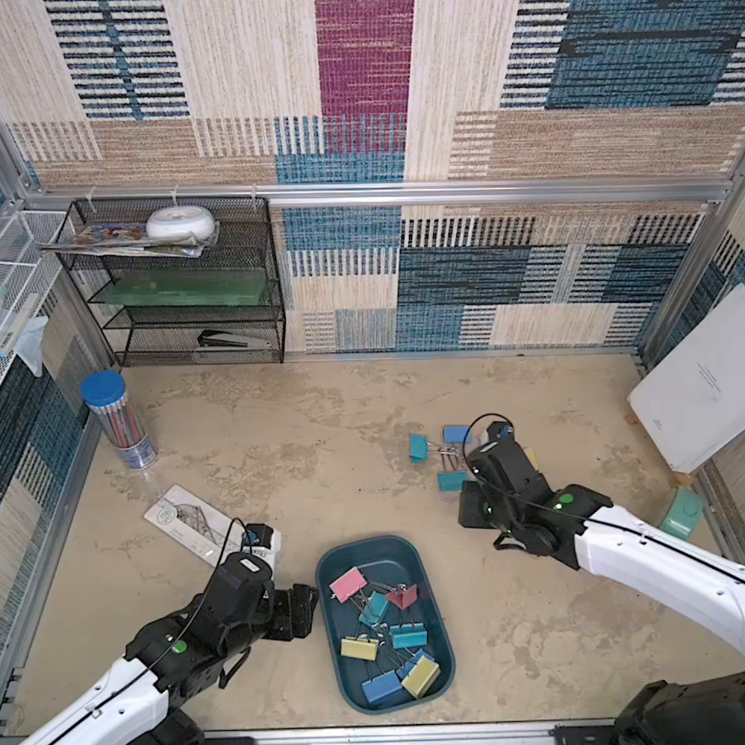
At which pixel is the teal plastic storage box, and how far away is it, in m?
(390, 645), 0.844 m
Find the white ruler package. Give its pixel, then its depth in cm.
(203, 526), 97.5 cm
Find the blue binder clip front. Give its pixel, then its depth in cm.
(381, 687), 80.4 cm
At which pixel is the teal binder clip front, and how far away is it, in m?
(374, 611), 0.859 m
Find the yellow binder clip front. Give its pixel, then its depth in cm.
(419, 681), 78.7 cm
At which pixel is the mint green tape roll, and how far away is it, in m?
(687, 505), 0.849 m
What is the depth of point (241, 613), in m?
0.64
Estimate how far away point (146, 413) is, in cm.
114.9
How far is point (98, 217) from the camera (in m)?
0.96
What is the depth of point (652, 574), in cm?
51.8
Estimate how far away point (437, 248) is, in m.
1.07
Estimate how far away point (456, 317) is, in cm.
120.5
